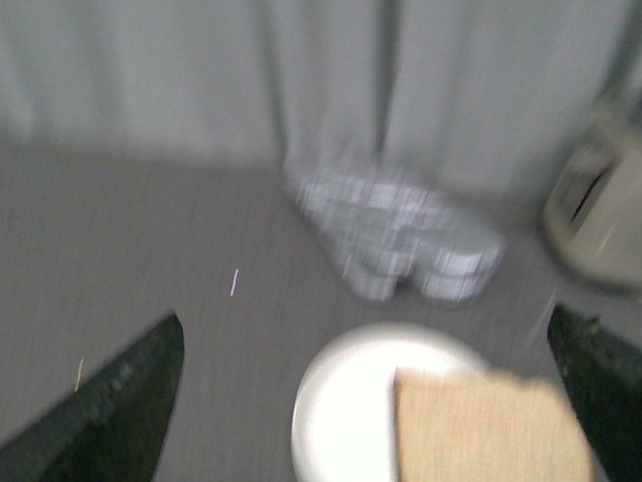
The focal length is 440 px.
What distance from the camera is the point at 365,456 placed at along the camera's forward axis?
0.341 meters

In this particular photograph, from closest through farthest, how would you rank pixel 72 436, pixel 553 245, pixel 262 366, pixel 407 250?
pixel 72 436
pixel 262 366
pixel 407 250
pixel 553 245

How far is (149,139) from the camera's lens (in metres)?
0.684

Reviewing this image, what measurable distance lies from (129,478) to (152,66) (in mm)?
634

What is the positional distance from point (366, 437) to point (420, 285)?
0.606ft

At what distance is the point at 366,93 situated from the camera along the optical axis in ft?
1.947

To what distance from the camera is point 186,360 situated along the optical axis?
39.4 centimetres

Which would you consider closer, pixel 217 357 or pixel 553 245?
pixel 217 357

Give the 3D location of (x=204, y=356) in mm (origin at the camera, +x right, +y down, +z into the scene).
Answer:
(-107, 106, 399)

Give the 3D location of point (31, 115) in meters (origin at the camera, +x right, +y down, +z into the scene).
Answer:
(-0.453, -0.196, 0.674)

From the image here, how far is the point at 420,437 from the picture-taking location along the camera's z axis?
1.116ft

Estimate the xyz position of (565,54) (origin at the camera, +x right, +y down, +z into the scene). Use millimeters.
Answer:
(298, -227, 528)

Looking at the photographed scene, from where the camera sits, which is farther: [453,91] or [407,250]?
[453,91]

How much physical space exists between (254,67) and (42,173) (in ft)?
1.090

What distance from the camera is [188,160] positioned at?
66.1 centimetres

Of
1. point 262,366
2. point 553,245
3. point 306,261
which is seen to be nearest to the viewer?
point 262,366

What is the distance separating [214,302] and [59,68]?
17.47 inches

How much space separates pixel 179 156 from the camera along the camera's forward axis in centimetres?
67.0

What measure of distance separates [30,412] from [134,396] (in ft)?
1.168

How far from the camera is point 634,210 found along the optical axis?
44.3 centimetres

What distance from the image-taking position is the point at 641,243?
462 mm

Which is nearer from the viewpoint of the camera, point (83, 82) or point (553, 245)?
point (553, 245)

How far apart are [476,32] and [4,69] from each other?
65.8 cm
